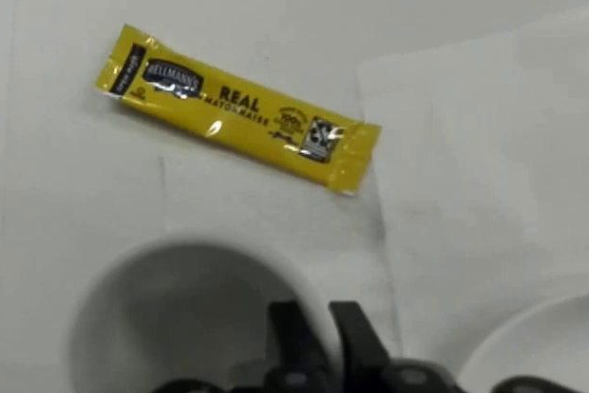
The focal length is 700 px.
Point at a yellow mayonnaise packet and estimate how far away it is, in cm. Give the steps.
Location: (240, 112)
Edges: (106, 58), (369, 164)
Apparent size = √((369 - 106)² + (164 - 58)²) = 284 px
Actual size ≈ 11.1 cm
Distance = focal length · actual size / apparent size = 700 · 11.1 / 284 = 27.4 cm
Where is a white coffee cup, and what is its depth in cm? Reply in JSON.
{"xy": [178, 316], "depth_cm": 20.5}
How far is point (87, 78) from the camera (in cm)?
28.5
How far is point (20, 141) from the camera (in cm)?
29.2
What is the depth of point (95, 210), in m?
0.29
